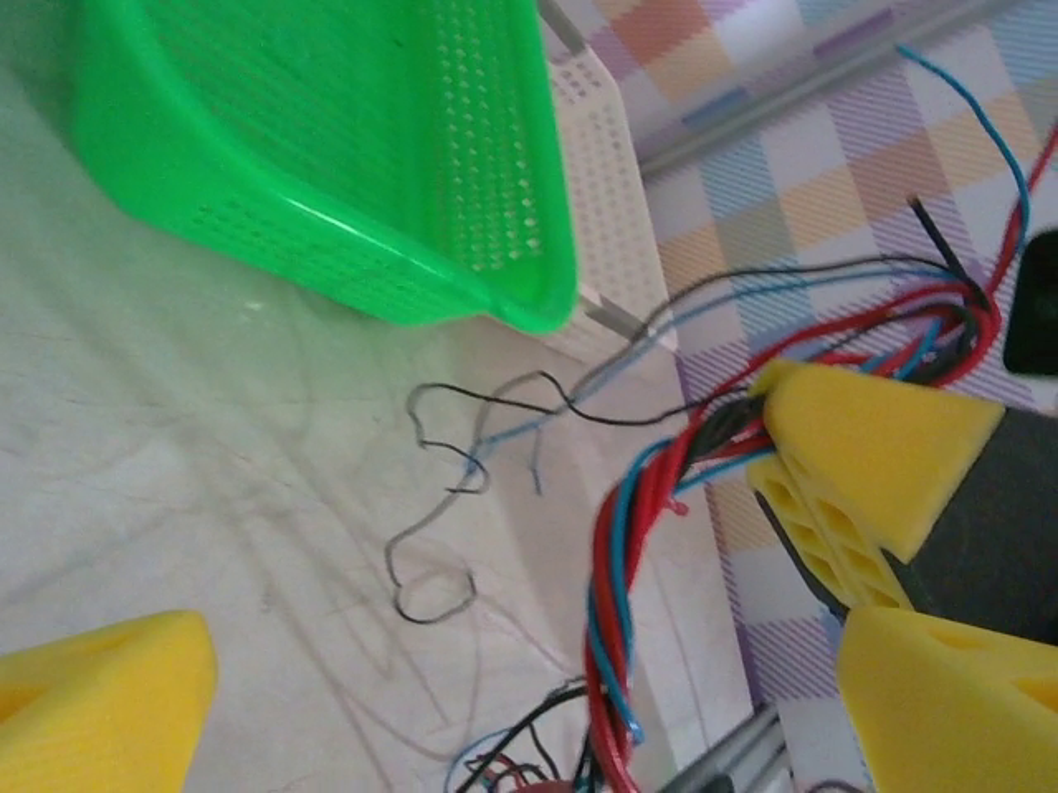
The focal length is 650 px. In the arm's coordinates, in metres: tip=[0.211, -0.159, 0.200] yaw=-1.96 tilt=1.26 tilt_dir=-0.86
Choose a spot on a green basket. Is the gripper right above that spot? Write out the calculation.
Green basket: at (333, 149)
Going straight down, the gripper lands: left of the image
Gap right in the image ≈ 0.056 m
Gap up in the image ≈ 0.302 m
Image right, in the arm's axes = (cos(yaw), sin(yaw)) = (cos(-1.96), sin(-1.96)) = (-0.379, -0.925)
Image up, in the arm's axes = (-sin(yaw), cos(yaw)) = (0.925, -0.379)
Move = gap right × image right + gap up × image up = 0.056 × (-0.379, -0.925) + 0.302 × (0.925, -0.379) = (0.258, -0.166) m
Goal = tip + move = (0.211, -0.159) + (0.258, -0.166) = (0.469, -0.325) m
Length of the move = √(0.258² + (-0.166)²) = 0.307 m
Lined up (within 0.02 m)? 0.307 ≥ 0.02, so no
